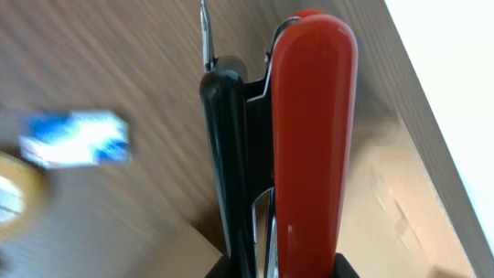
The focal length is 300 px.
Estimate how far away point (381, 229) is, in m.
0.256
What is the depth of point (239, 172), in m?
0.065
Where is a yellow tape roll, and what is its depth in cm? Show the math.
Position in the image: (16, 186)
Endpoints: (15, 158), (15, 232)
Apparent size = 232 - 158 = 74 px
Actual size ≈ 4.8 cm
Distance = focal length · actual size / apparent size = 300 · 4.8 / 74 = 19.5 cm
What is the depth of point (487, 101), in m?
0.356
